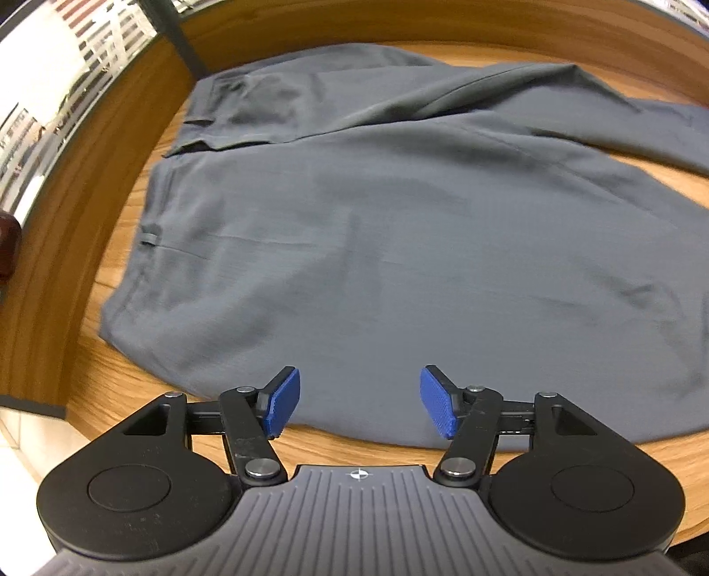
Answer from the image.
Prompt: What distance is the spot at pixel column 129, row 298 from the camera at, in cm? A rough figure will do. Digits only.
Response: 30

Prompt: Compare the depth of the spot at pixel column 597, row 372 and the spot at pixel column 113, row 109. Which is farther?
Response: spot at pixel column 113, row 109

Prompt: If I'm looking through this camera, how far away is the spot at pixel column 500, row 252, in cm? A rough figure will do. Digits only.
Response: 24

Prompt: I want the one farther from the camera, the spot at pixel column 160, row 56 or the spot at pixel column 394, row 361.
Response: spot at pixel column 160, row 56

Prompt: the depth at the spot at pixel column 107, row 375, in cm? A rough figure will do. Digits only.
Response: 28

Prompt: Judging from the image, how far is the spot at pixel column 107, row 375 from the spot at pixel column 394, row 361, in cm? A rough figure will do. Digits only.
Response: 31

